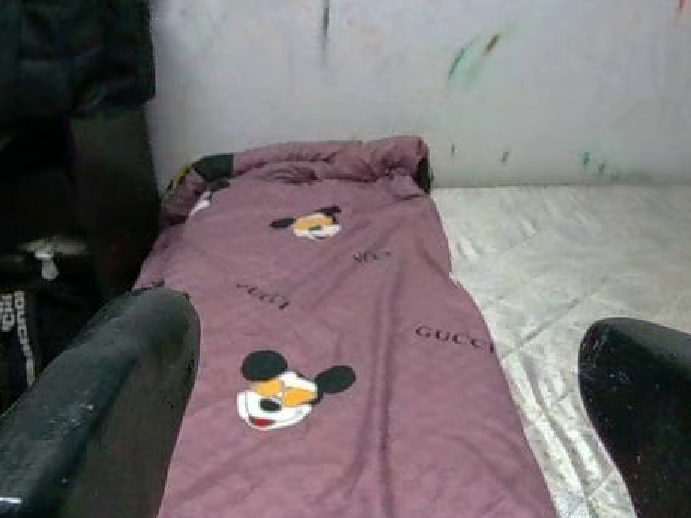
Find the depth of the surface at column 101, row 413. I need it in meters. No need to be exact.
Roughly 0.06 metres.
For this image, determine the depth of the surface at column 529, row 314. I need it in meters. No need to be exact.
0.87 metres.
Compared to the surface at column 311, row 454, how much farther from the lens is the surface at column 194, row 206, in meters? No need to be exact.
Estimated 0.68 metres.
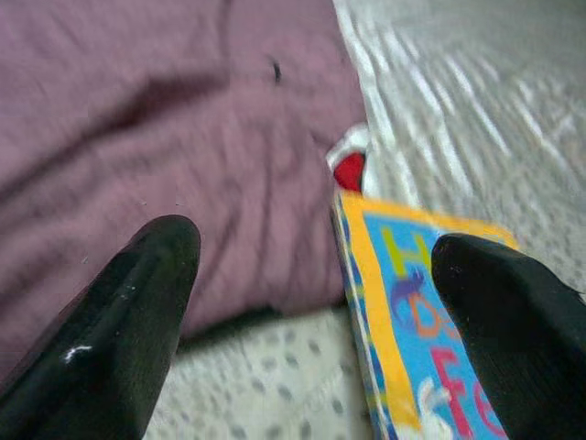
Find the depth of the surface at column 25, row 255. I need it in meters. No need to be exact.
Roughly 0.13 metres.
For this image, determine the depth of the surface at column 524, row 81. I need it in meters. No need to be exact.
0.58 metres.
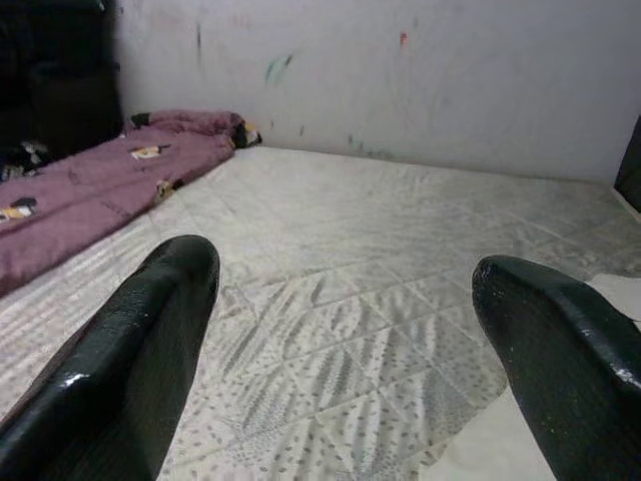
Find the depth of the surface at column 101, row 200. I need it in meters. No need to be exact.
Roughly 1.02 metres.
For this image, determine the depth of the surface at column 243, row 227. I need it in meters. No need to be exact.
0.96 metres.
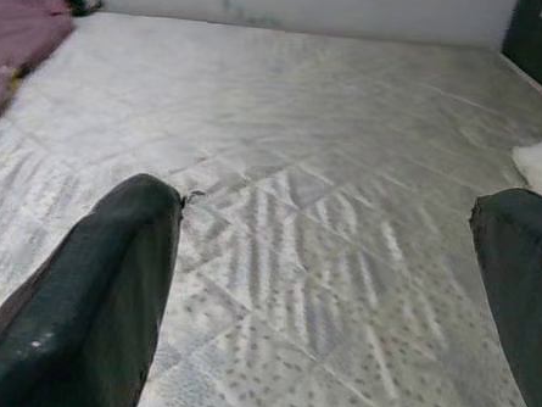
Find the depth of the surface at column 397, row 293. I need it in meters. No need to be exact.
Roughly 0.64 metres.
For this image, determine the depth of the surface at column 341, row 324. I need it in meters. No need to be exact.
0.58 metres.
